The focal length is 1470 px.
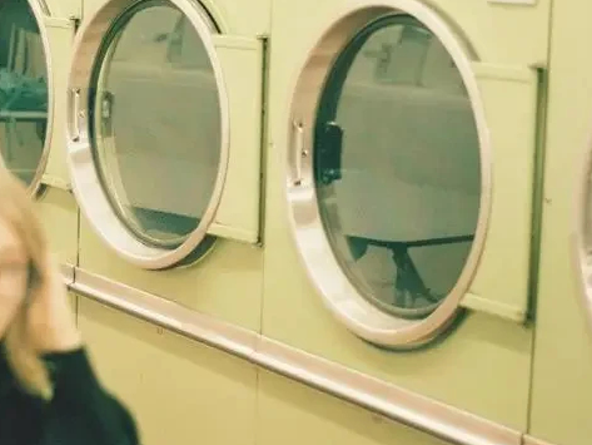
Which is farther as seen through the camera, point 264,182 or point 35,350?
point 264,182

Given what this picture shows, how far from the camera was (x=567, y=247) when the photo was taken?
272 cm

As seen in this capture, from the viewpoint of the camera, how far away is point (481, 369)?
9.70 ft

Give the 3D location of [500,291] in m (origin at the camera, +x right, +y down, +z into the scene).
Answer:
(0.39, 0.13, 2.86)

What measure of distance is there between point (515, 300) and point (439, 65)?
67cm

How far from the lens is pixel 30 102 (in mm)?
4930

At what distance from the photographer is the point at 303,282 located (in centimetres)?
344

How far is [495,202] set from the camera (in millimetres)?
2853

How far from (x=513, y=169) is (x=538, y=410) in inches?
17.9

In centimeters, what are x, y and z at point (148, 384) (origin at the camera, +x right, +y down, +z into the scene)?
(-41, 45, 407)

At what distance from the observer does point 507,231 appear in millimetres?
2830

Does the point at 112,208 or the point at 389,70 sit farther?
the point at 112,208

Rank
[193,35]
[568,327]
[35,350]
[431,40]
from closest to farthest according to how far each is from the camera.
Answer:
[35,350] → [568,327] → [431,40] → [193,35]

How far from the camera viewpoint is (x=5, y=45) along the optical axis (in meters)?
5.01

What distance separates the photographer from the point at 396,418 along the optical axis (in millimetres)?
3145

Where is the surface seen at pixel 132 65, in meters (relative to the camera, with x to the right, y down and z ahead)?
(-0.50, -0.47, 4.44)

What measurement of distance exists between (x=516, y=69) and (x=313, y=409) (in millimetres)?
1075

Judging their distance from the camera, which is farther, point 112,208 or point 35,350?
point 112,208

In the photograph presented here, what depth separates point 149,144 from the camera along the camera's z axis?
4.50 m

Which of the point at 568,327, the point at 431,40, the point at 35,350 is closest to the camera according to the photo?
the point at 35,350

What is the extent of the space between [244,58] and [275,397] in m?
0.82

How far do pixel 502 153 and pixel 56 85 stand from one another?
195cm

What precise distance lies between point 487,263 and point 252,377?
950 mm
